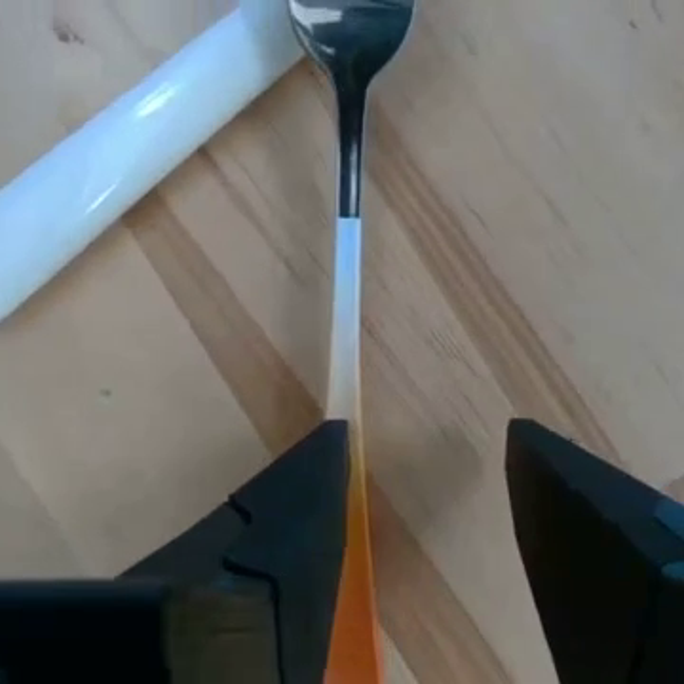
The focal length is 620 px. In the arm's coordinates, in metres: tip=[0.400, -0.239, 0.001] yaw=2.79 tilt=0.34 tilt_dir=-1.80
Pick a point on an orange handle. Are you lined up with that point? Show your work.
Orange handle: pixel (354, 618)
Where the gripper would land: (427, 440)
Error right in the picture ~ -0.013 m
Error up in the picture ~ -0.034 m
Picture right, in the arm's axes = (cos(yaw), sin(yaw)) = (cos(2.79), sin(2.79)) = (-0.939, 0.344)
Picture up, in the arm's axes = (-sin(yaw), cos(yaw)) = (-0.344, -0.939)
Move = error right * picture right + error up * picture up = -0.013 * (-0.939, 0.344) + (-0.034) * (-0.344, -0.939) = (0.024, 0.027) m
New position = tip + move = (0.400, -0.239) + (0.024, 0.027) = (0.424, -0.212) m
Length of the move = sqrt(0.024**2 + 0.027**2) = 0.036 m
Lined up (within 0.02 m)? 0.036 >= 0.02, so no
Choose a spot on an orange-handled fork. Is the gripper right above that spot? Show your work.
Orange-handled fork: pixel (346, 323)
Where the gripper would land: (427, 440)
Error right in the picture ~ -0.014 m
Error up in the picture ~ 0.021 m
Picture right, in the arm's axes = (cos(yaw), sin(yaw)) = (cos(2.79), sin(2.79)) = (-0.939, 0.344)
Picture up, in the arm's axes = (-sin(yaw), cos(yaw)) = (-0.344, -0.939)
Move = error right * picture right + error up * picture up = -0.014 * (-0.939, 0.344) + 0.021 * (-0.344, -0.939) = (0.006, -0.025) m
New position = tip + move = (0.400, -0.239) + (0.006, -0.025) = (0.406, -0.264) m
Length of the move = sqrt(0.006**2 + (-0.025)**2) = 0.026 m
Lined up (within 0.02 m)? 0.026 >= 0.02, so no
